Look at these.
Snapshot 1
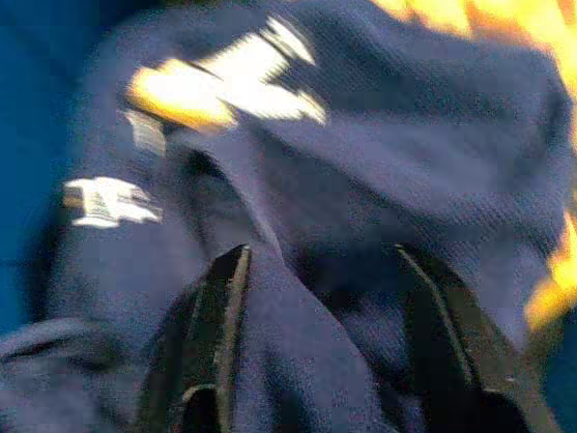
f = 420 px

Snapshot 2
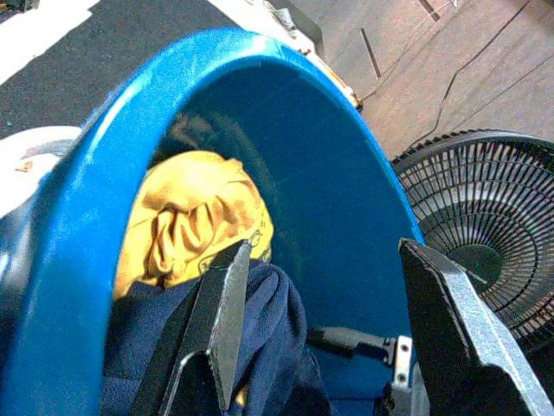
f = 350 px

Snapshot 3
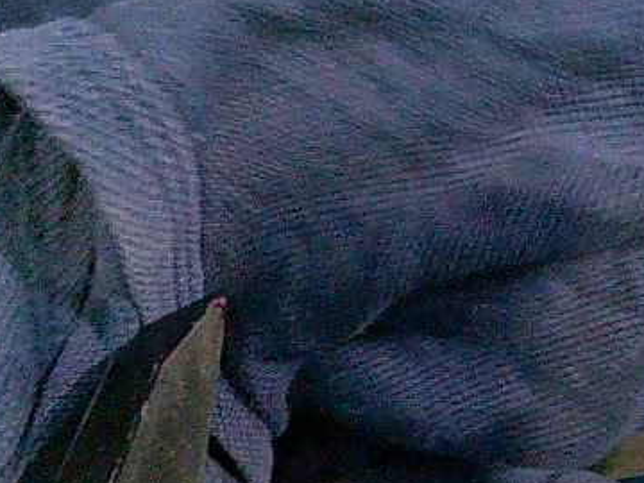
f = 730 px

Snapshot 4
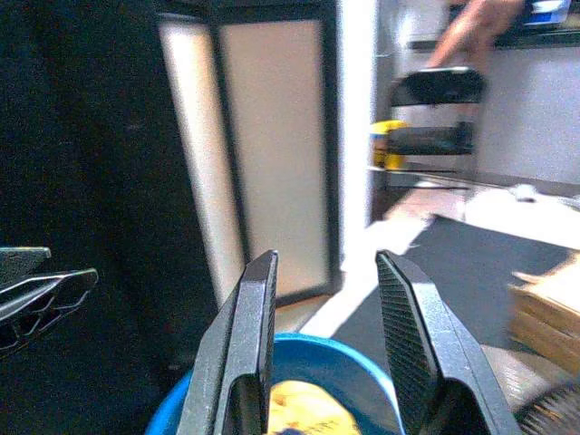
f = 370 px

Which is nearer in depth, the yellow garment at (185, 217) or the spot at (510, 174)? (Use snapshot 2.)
the yellow garment at (185, 217)
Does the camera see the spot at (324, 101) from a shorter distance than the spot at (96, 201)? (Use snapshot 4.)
no
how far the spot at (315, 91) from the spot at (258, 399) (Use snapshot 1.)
9.8cm
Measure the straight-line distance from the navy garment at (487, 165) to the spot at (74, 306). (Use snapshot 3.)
6.3cm
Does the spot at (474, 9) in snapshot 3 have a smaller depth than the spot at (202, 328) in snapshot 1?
no
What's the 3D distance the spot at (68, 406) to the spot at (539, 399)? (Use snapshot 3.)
6.7cm
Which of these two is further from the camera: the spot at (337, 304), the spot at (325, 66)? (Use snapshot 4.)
the spot at (337, 304)
